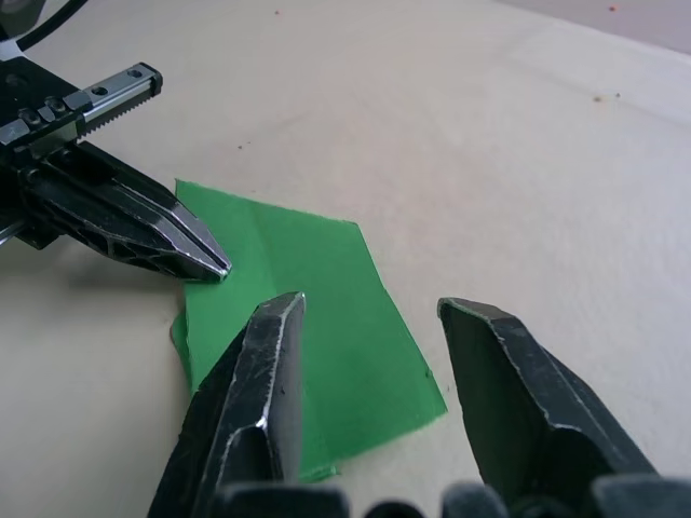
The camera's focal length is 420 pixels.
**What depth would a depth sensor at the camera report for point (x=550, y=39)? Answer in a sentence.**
The depth is 25.5 centimetres.

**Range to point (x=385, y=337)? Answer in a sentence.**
It's about 14.7 centimetres away.

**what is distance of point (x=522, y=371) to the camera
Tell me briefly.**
6.6 centimetres, roughly.

